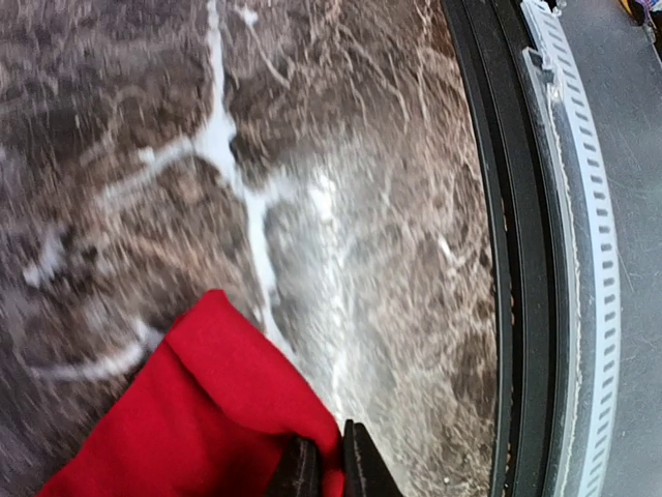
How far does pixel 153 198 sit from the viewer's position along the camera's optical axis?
0.103 metres

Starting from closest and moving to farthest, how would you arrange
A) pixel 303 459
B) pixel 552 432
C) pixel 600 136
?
1. pixel 303 459
2. pixel 552 432
3. pixel 600 136

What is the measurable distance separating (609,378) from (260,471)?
0.219 metres

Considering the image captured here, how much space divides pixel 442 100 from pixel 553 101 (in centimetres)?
9.2

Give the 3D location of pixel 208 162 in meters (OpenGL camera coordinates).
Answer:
(-0.037, 0.029, -0.109)

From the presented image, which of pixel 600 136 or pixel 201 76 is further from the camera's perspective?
pixel 600 136

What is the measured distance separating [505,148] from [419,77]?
0.181 feet

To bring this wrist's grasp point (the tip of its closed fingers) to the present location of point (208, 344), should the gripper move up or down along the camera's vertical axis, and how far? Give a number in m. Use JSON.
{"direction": "up", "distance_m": 0.027}

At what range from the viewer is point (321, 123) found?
4.86 inches

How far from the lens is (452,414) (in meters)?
0.129

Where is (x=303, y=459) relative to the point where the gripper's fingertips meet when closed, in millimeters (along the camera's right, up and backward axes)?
(-6, 6, 21)

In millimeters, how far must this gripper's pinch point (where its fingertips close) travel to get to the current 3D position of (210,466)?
37

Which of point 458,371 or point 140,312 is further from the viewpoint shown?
point 458,371

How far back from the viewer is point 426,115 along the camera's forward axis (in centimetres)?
13.9

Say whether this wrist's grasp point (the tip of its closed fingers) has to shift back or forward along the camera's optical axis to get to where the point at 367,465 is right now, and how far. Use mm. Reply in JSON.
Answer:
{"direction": "back", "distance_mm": 25}

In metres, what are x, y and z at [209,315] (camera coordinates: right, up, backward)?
(-0.030, -0.018, -0.091)

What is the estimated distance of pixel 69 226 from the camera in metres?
0.093

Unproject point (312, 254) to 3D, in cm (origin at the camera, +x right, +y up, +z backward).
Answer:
(-0.3, -0.1, -11.7)

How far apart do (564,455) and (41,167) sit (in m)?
0.283

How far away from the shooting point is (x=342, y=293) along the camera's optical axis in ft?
0.392

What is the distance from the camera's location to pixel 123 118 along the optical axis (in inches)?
3.97

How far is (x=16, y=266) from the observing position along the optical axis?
8.5 cm

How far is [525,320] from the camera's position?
147 mm

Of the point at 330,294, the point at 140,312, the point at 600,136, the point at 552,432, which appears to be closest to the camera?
the point at 140,312

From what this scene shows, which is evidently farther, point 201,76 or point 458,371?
point 458,371

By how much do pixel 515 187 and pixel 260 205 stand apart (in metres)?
0.121

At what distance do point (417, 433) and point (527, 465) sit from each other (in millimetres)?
84
